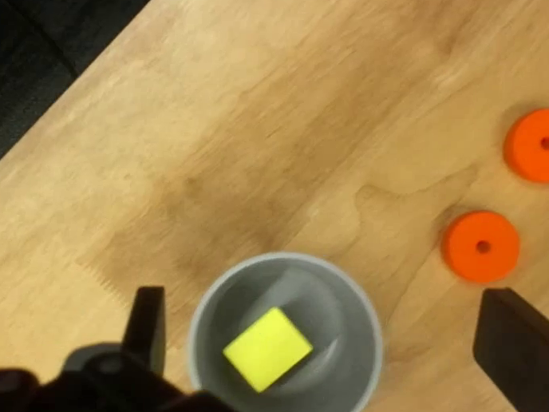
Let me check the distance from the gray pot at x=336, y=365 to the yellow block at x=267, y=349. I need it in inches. 1.6 inches.
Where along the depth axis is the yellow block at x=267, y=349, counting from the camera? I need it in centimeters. 28.4 centimeters.
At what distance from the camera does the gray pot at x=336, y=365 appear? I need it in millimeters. 300 millimeters.
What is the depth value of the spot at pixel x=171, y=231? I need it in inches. 12.5 inches.
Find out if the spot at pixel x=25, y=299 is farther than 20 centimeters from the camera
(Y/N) Y.
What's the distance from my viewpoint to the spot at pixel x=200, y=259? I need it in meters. 0.318 meters.
